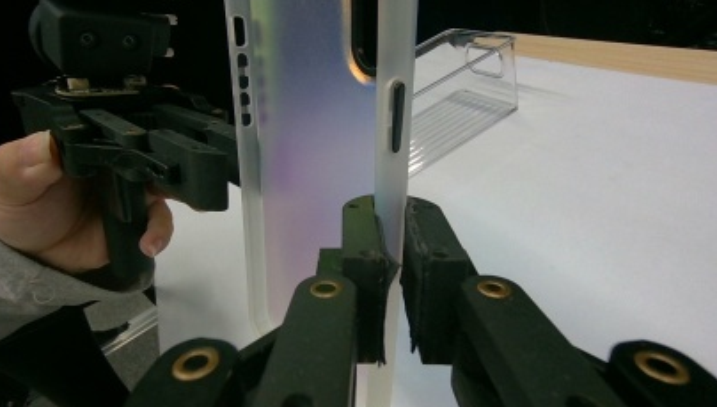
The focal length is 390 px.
distance camera to the surface at <590, 20>: 141.4 centimeters
the surface at <78, 96> distance from viewpoint: 18.8 centimeters
depth reading for the surface at <112, 240>: 22.7 centimeters
estimated 3D distance, the surface at <78, 96> to the surface at <638, 310>: 30.9 centimeters
closer to viewer the surface at <141, 119> vs the surface at <574, 182>: The surface at <141, 119>
distance camera to the surface at <638, 310>: 20.7 centimeters
the surface at <171, 135> depth: 14.7 centimeters
3D dist the surface at <171, 135> to the surface at <590, 20>: 169.3 centimeters
